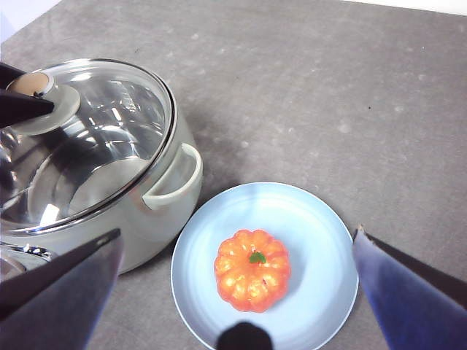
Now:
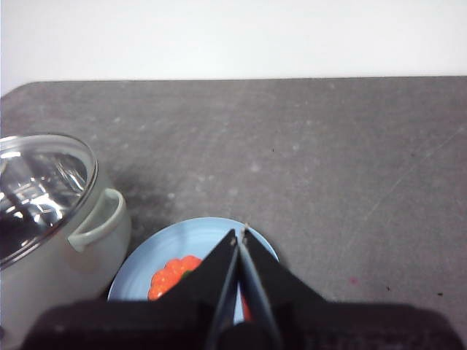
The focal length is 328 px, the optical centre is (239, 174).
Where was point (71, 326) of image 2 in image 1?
on the gripper
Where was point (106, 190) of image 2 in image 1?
[184, 145]
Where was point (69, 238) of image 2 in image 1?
[144, 196]
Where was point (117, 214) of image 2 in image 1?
[194, 178]
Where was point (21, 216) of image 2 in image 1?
[93, 141]
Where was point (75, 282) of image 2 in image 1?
[146, 235]
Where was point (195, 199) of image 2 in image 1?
[271, 153]
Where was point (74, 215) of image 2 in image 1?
[151, 172]
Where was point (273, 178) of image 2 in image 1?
[364, 145]
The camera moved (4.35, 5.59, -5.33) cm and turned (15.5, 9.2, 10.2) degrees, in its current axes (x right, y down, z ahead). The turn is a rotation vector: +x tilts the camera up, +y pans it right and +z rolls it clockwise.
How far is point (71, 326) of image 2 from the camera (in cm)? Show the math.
Match in image 1: it moves with the camera, so can't triangulate
Estimated depth ≈ 5.2 cm
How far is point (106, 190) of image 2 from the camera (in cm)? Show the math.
Match in image 1: (184, 145)
Lens distortion: small
Corrected for the turn = (184, 145) rotated by (-15.5, -9.2, -10.2) degrees = (130, 251)
Disparity in y = 251 - 190 = 61 px
Pixels from centre = 251 - 174 = 77 px
Depth = (focal length · move down - pixels from centre · move ahead) / disparity = (328 · 5.59 - 77 · (-5.33)) / 61 = (1833.52 - (-410.41)) / 61 = 2243.93 / 61 = 36.8 cm
